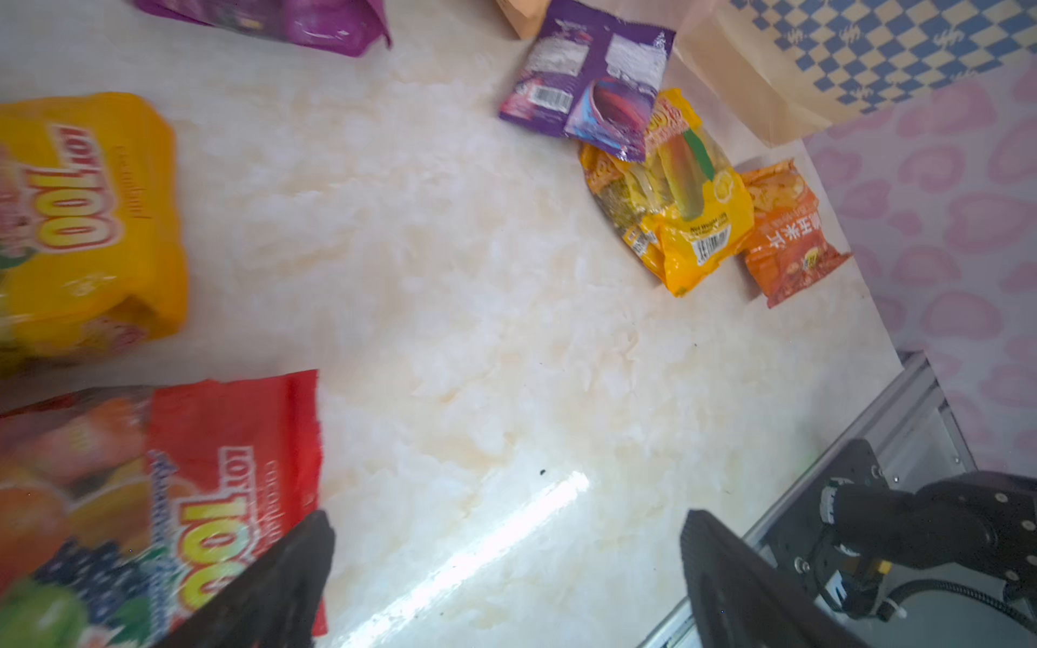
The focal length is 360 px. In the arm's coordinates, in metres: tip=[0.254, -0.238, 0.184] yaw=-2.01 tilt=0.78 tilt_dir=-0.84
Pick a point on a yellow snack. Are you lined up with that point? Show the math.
Yellow snack: pixel (85, 224)
Spot straight below the gripper: (409, 462)
Offset right in the image ~ -0.166 m
Offset up in the image ~ 0.113 m
Image right, in the arm's axes = (cos(yaw), sin(yaw)) = (cos(-2.01), sin(-2.01)) = (-0.425, -0.905)
Image up, in the arm's axes = (-sin(yaw), cos(yaw)) = (0.905, -0.425)
Move = offset right * image right + offset up * image up = -0.166 * (-0.425, -0.905) + 0.113 * (0.905, -0.425) = (0.173, 0.102) m
Goal = tip + move = (0.254, -0.238) + (0.173, 0.102) = (0.427, -0.136) m
Length of the move = sqrt(0.173**2 + 0.102**2) = 0.201 m
Lined up (within 0.02 m)? 0.201 >= 0.02, so no
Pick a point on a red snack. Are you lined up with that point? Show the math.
Red snack: pixel (168, 477)
Spot straight below the gripper: (409, 462)
Offset right in the image ~ -0.115 m
Offset up in the image ~ 0.003 m
Image right, in the arm's axes = (cos(yaw), sin(yaw)) = (cos(-2.01), sin(-2.01)) = (-0.425, -0.905)
Image up, in the arm's axes = (-sin(yaw), cos(yaw)) = (0.905, -0.425)
Move = offset right * image right + offset up * image up = -0.115 * (-0.425, -0.905) + 0.003 * (0.905, -0.425) = (0.052, 0.103) m
Goal = tip + move = (0.254, -0.238) + (0.052, 0.103) = (0.306, -0.135) m
Length of the move = sqrt(0.052**2 + 0.103**2) = 0.115 m
Lined up (within 0.02 m)? 0.115 >= 0.02, so no
